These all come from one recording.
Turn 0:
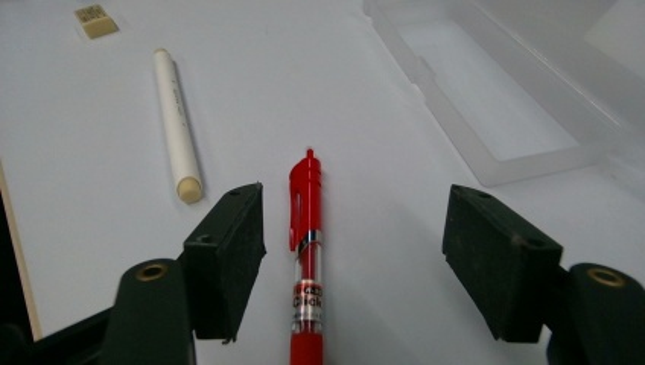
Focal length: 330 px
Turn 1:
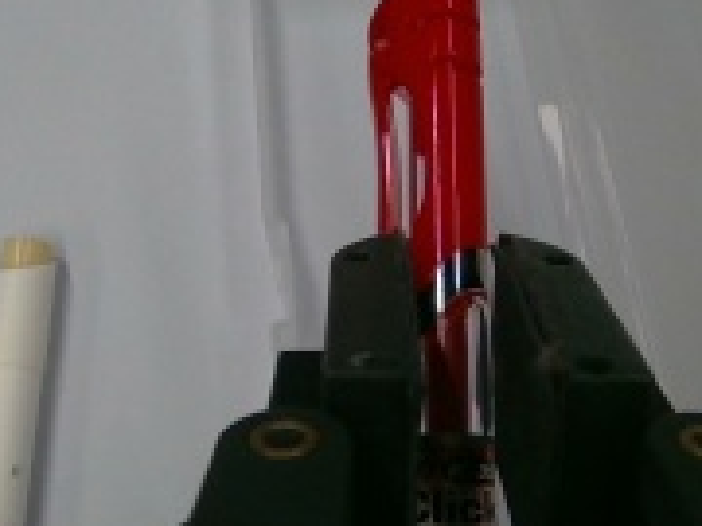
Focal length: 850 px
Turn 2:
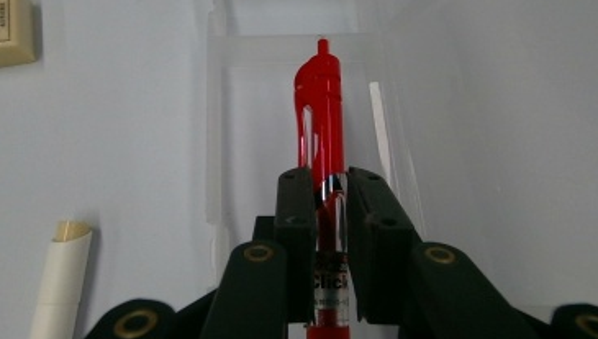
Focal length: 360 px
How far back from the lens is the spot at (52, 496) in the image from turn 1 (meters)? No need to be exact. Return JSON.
{"estimate_m": 0.17}

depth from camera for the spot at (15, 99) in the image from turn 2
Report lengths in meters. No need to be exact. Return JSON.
{"estimate_m": 0.15}

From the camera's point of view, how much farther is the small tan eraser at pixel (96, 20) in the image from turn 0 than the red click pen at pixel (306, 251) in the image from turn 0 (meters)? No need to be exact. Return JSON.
{"estimate_m": 0.13}

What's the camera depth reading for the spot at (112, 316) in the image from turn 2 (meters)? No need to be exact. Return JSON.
{"estimate_m": 0.05}

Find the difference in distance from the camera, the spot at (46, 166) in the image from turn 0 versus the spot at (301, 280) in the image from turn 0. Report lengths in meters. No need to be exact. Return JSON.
{"estimate_m": 0.06}

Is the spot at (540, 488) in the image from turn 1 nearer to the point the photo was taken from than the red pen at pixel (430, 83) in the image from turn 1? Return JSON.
{"estimate": true}

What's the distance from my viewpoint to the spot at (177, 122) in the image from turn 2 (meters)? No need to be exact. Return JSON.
{"estimate_m": 0.15}

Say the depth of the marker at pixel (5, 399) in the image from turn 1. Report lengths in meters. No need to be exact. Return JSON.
{"estimate_m": 0.17}

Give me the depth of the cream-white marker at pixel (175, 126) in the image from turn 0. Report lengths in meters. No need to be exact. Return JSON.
{"estimate_m": 0.19}

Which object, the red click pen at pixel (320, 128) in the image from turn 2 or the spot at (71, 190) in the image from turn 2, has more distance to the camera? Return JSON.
{"estimate": "spot at (71, 190) in the image from turn 2"}

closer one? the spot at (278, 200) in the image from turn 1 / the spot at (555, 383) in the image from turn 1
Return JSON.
{"estimate": "spot at (555, 383) in the image from turn 1"}

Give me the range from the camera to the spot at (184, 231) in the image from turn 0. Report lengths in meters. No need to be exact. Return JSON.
{"estimate_m": 0.16}

